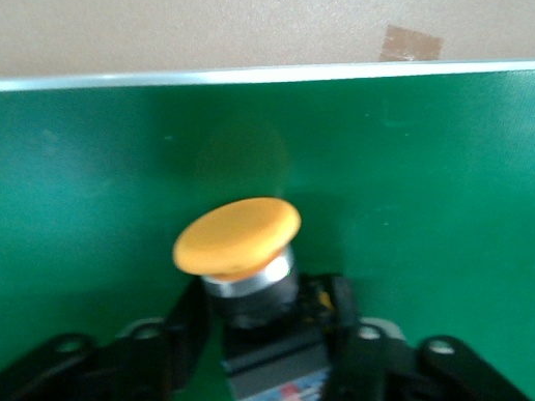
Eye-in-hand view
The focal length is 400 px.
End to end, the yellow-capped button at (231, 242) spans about 4.0cm.
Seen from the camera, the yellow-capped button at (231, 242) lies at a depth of 12.1cm.
